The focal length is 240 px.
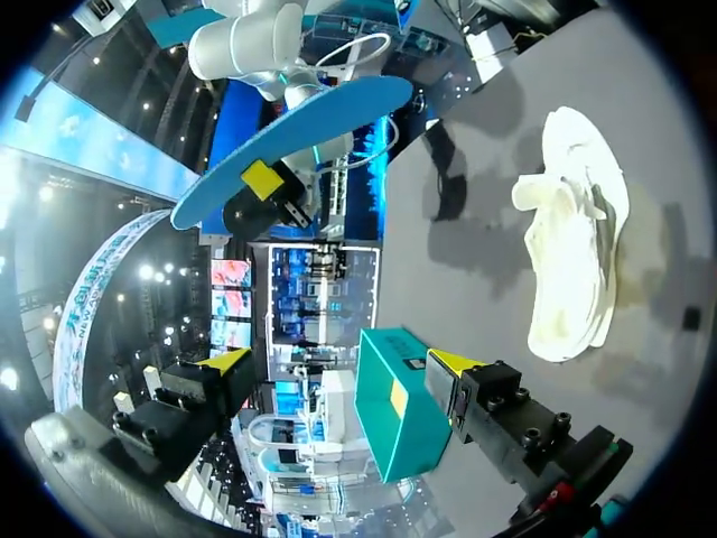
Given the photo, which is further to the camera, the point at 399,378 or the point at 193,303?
the point at 193,303

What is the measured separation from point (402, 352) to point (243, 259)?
604.5 cm

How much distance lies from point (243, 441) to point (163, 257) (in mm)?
5666

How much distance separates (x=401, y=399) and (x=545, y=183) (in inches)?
29.05

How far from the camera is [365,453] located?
3.979 m

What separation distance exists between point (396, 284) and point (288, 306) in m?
5.507

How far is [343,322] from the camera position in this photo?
5442 mm

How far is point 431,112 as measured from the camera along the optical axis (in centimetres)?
183.2

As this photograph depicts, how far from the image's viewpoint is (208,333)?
5684 millimetres

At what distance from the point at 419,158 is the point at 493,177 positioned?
1.120ft

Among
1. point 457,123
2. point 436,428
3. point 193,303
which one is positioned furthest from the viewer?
point 193,303

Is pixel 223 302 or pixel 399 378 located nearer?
pixel 399 378

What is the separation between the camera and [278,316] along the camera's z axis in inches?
233.90

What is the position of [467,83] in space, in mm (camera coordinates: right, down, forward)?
(909, -1440, 1255)

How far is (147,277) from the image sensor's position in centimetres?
368.8

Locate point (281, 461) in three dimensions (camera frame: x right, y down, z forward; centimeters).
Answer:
(-182.0, 507.0, 450.1)

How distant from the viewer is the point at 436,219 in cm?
56.9

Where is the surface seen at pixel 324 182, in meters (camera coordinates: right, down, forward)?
(-0.293, -0.946, 2.480)

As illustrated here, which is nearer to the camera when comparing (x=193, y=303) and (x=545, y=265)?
(x=545, y=265)

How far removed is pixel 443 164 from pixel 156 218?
5516mm

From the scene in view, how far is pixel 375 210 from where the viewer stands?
2.371m

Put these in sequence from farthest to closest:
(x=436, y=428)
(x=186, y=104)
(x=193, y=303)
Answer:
1. (x=193, y=303)
2. (x=186, y=104)
3. (x=436, y=428)

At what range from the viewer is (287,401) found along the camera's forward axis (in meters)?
5.711
